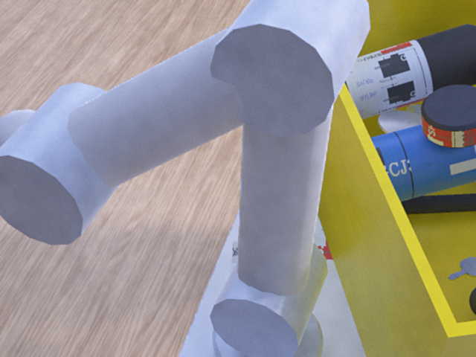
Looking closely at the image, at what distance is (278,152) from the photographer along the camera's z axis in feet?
1.917

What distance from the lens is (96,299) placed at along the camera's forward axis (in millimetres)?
1789

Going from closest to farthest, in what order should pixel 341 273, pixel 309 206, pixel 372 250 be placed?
pixel 309 206, pixel 372 250, pixel 341 273

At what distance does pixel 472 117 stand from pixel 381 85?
19.7 cm

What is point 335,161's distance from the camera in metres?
0.881

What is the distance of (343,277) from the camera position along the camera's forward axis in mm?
901

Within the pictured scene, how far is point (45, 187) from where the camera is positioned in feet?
1.840

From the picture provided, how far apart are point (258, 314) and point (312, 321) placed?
13.9cm

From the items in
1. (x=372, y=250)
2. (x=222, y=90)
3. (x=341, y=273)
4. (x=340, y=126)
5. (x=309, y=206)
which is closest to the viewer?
(x=222, y=90)

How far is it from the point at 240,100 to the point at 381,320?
339mm

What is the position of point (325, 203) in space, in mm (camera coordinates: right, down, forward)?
(114, 33, 953)

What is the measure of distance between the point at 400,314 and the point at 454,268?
0.258m

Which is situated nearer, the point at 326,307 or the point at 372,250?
the point at 372,250

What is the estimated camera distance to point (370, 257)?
0.780 metres

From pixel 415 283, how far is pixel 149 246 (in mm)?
1326

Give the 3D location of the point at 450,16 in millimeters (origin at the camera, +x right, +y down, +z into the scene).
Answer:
(319, -243, 1093)

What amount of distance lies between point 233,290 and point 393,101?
448 mm

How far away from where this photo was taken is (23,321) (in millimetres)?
1737

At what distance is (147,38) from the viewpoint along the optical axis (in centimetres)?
266.6

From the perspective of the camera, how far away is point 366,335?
0.827 meters

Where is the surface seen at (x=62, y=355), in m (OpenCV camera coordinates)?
(-0.402, 0.407, 1.669)

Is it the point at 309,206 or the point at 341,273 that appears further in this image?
the point at 341,273

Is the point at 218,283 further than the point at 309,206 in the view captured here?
Yes
